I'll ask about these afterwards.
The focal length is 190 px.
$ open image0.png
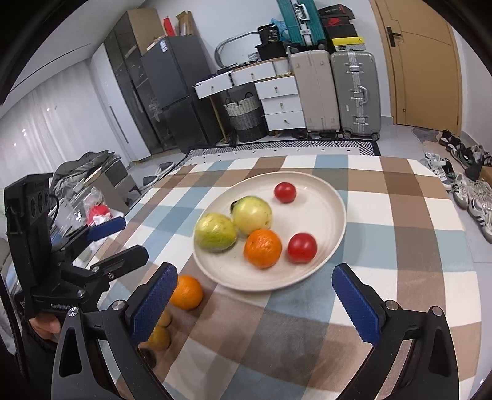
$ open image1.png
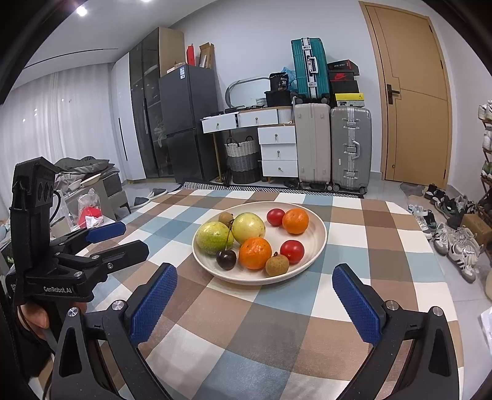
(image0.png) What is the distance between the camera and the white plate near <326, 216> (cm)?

Close to 22.9 cm.

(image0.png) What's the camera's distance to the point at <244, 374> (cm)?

I'd say 12.4 cm.

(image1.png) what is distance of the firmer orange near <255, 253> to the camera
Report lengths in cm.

Depth: 21.9 cm.

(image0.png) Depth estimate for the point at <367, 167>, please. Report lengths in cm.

Somewhere near 28.6 cm.

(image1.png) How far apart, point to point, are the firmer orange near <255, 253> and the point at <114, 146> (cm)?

That's roughly 370.2 cm.

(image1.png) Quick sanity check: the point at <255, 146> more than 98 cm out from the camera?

yes

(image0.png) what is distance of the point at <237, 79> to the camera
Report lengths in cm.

It's roughly 132.6 cm from the lens.

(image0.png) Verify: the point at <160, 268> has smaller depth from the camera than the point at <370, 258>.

yes

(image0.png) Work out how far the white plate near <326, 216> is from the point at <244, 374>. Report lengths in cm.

20.2 cm

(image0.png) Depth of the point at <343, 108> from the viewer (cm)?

The camera is 117.8 cm from the point at <343, 108>.

